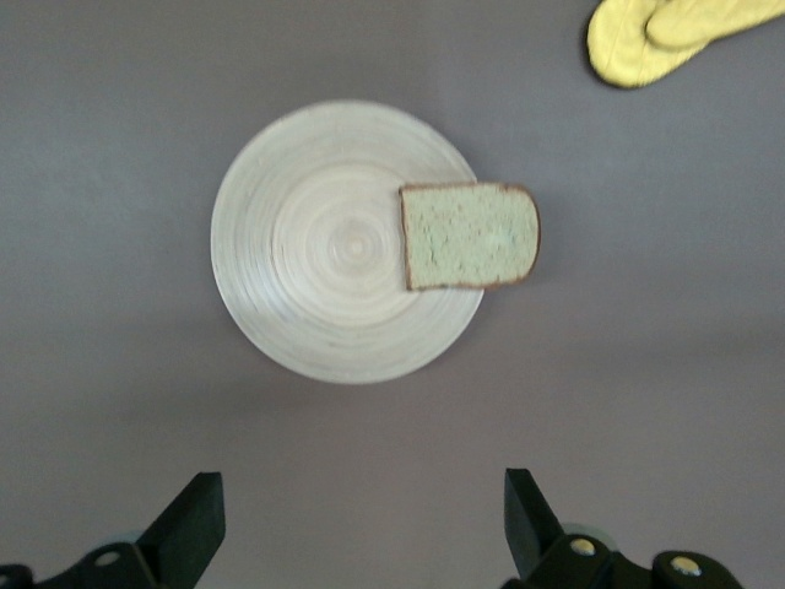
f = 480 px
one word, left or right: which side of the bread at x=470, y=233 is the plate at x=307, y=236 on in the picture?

left

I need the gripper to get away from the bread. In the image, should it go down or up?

down

